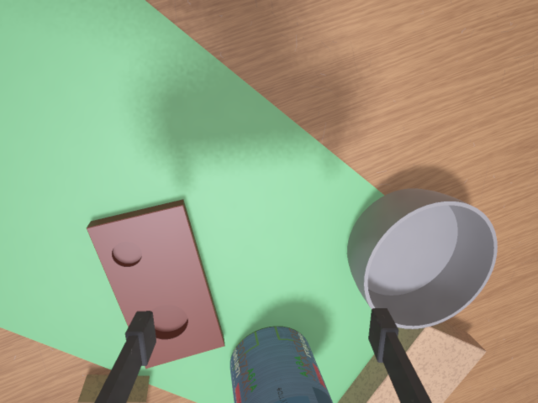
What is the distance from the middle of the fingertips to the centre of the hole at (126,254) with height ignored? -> 79 mm
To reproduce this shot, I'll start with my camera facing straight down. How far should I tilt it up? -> 24°
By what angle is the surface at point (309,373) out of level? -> 90°
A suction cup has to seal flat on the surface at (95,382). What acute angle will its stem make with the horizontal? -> 0°
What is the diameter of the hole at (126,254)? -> 20 mm
